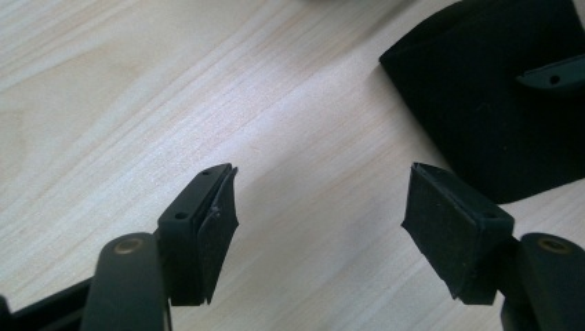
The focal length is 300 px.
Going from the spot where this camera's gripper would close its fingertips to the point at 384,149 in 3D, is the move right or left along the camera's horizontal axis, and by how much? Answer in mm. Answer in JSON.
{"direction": "right", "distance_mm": 36}

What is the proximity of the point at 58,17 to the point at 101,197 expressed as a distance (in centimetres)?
8.4

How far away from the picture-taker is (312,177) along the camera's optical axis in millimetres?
145

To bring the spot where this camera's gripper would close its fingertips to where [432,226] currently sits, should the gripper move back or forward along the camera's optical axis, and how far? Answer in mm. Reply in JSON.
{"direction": "back", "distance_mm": 30}

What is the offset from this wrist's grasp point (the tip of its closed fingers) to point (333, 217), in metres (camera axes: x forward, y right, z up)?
(0.032, 0.010, -0.018)

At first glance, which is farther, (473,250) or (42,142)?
(42,142)

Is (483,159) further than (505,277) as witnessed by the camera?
Yes

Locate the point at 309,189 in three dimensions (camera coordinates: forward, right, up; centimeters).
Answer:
(14.5, 0.8, -1.2)

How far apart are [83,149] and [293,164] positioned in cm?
9.5

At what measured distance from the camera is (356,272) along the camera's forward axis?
14.6 centimetres

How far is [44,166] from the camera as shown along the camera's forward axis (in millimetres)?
132

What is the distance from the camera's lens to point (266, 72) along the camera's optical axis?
14.5 cm

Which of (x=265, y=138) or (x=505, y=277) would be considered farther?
(x=265, y=138)

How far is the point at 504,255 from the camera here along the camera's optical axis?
6.5cm

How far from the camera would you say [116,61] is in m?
0.137

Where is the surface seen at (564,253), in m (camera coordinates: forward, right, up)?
(0.060, 0.055, -0.018)

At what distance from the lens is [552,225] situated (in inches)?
6.18

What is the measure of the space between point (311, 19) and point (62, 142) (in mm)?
129

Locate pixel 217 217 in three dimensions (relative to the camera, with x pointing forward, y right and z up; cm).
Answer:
(8.5, -2.1, -1.5)

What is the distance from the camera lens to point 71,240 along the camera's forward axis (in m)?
0.132

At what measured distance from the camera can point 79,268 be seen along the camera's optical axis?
0.132 meters

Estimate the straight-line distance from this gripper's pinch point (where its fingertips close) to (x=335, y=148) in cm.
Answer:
3.9

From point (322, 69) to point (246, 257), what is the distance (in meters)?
0.098

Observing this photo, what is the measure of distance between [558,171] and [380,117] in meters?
0.083
